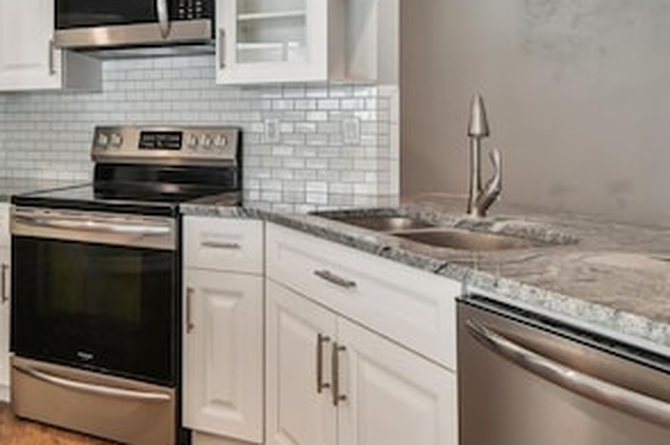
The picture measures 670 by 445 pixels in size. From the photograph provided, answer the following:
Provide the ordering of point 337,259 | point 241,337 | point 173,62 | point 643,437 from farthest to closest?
1. point 173,62
2. point 241,337
3. point 337,259
4. point 643,437

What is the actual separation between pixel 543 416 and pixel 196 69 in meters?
2.09

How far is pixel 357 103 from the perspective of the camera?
8.85ft

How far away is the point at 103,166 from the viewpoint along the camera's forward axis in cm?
298

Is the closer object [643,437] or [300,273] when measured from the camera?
[643,437]

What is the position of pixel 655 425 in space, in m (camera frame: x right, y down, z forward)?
(0.44, 0.28, 1.14)

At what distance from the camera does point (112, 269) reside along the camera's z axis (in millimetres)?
2403

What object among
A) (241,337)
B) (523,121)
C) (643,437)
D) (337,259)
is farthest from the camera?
(523,121)

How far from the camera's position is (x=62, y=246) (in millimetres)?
2434

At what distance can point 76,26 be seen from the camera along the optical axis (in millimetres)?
2548

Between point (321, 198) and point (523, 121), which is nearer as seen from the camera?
point (321, 198)

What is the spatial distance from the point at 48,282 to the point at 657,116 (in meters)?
4.26

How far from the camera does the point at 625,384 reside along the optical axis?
1165 mm

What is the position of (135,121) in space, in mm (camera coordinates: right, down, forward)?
(-939, -470, 2970)

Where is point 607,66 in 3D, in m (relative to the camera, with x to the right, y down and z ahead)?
(1.72, -1.05, 4.68)

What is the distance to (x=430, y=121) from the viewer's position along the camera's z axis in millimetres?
4005

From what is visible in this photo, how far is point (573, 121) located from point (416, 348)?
131 inches

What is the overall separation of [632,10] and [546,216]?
10.3 feet

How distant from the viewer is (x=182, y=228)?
2.36m

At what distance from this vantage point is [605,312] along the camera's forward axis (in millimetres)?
1176

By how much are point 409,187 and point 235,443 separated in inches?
77.6

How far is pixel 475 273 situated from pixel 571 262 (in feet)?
0.71

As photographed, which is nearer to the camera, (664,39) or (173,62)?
(173,62)
